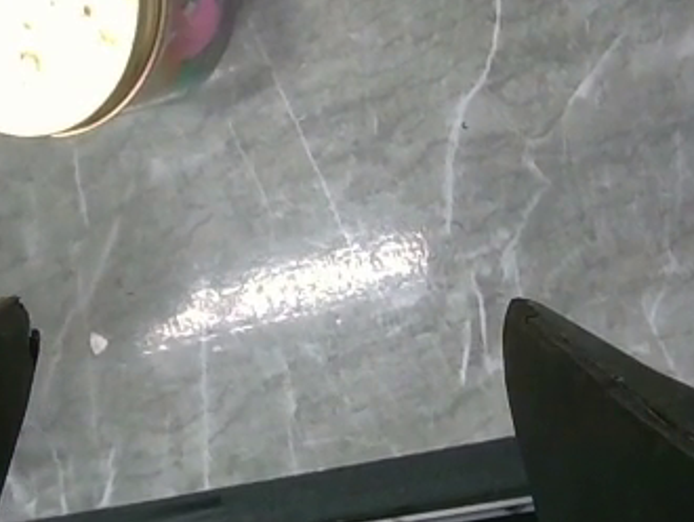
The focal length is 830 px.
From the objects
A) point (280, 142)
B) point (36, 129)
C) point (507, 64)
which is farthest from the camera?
point (280, 142)

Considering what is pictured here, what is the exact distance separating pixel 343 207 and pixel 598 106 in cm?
8.9

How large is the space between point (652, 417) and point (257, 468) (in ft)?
0.841

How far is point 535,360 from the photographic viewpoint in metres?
0.135

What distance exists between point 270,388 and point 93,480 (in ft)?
0.328

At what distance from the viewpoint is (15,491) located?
37.1 centimetres

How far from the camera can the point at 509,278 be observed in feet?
0.928

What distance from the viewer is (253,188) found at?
0.967 feet

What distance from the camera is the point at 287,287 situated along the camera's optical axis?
304 millimetres

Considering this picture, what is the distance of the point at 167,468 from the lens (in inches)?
13.56

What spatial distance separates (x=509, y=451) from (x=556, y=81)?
5.22 inches

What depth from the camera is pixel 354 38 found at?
0.270 metres

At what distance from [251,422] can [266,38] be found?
0.147 metres

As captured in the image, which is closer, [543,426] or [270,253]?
[543,426]

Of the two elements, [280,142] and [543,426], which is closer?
[543,426]

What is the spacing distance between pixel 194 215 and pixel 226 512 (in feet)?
0.420

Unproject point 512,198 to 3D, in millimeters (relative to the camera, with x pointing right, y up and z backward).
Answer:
(54, 20, -274)

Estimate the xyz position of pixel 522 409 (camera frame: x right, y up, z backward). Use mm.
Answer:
(29, -25, -143)

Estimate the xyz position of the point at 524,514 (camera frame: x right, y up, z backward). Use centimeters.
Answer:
(6.5, -9.3, -31.4)

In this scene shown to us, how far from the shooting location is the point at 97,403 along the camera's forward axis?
0.343m

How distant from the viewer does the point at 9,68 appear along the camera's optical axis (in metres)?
0.230

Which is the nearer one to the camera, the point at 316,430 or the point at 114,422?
the point at 316,430

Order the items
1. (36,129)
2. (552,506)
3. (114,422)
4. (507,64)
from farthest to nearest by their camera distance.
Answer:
(114,422) → (507,64) → (36,129) → (552,506)
